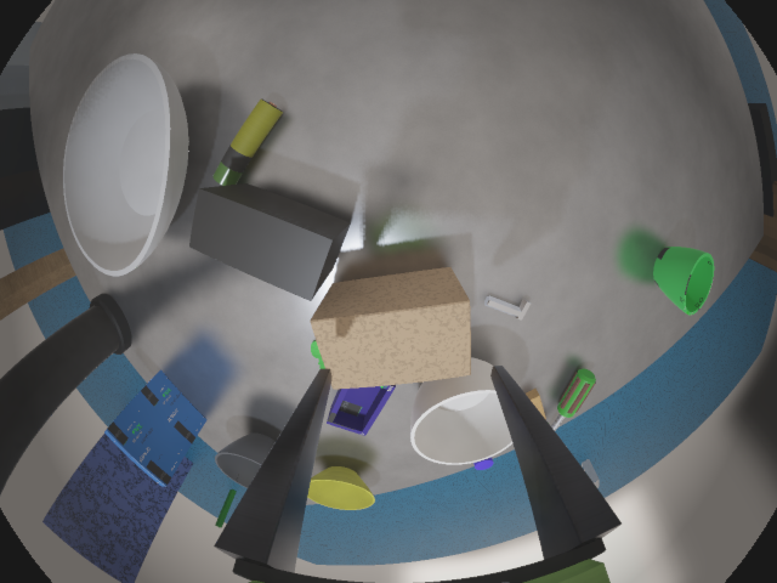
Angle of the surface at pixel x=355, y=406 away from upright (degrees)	89°
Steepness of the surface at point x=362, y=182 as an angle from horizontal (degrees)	0°
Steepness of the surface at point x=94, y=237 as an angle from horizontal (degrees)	68°
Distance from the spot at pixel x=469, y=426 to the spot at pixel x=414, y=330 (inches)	6.5 in
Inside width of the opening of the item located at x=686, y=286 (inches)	2.3 in
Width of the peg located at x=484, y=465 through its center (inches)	0.8 in
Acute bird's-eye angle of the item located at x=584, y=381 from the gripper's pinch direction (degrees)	81°
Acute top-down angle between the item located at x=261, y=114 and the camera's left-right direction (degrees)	50°
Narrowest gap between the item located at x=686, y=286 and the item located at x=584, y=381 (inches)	4.7 in
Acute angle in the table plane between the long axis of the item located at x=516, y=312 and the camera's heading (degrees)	75°
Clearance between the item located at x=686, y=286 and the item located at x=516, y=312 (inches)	6.4 in
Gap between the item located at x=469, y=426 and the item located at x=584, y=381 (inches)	3.3 in
